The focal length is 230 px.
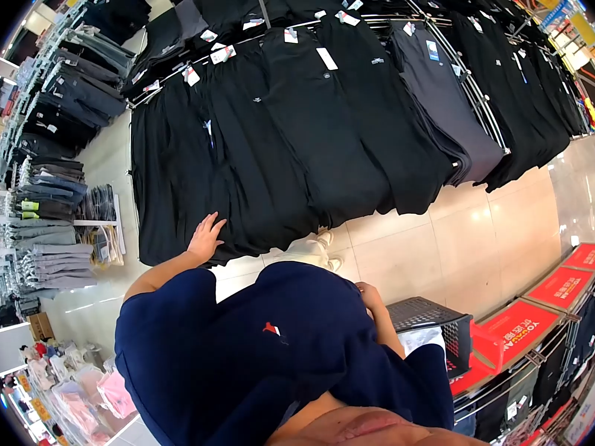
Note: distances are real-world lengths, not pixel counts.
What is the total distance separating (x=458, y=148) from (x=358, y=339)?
73.7 centimetres

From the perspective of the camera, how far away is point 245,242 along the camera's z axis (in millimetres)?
684

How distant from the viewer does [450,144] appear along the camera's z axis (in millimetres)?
661

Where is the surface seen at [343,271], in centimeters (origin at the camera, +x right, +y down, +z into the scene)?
(29.4, 31.1, 144.0)

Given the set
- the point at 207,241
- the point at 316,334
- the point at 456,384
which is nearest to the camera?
the point at 316,334

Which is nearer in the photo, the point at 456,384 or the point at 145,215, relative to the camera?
the point at 145,215

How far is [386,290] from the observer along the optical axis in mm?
1476

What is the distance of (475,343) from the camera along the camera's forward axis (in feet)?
2.43

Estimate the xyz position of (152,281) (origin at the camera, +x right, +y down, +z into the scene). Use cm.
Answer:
(-27.8, 11.1, 36.5)

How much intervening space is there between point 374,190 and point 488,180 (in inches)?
31.41

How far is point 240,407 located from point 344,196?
0.56 meters

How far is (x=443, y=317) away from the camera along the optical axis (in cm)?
90.9

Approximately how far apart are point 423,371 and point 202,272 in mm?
383

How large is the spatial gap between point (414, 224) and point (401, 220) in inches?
4.03

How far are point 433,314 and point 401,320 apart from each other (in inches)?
7.16

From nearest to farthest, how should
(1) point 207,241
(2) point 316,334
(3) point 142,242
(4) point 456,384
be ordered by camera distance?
1. (2) point 316,334
2. (1) point 207,241
3. (3) point 142,242
4. (4) point 456,384

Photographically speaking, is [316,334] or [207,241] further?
[207,241]

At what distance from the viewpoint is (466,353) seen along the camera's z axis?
785 mm

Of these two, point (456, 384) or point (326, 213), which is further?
point (456, 384)

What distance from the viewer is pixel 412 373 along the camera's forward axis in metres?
0.26

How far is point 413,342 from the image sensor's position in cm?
96.5

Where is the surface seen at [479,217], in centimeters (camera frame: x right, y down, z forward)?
(138.1, -4.3, 133.1)

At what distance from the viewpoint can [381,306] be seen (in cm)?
61.2
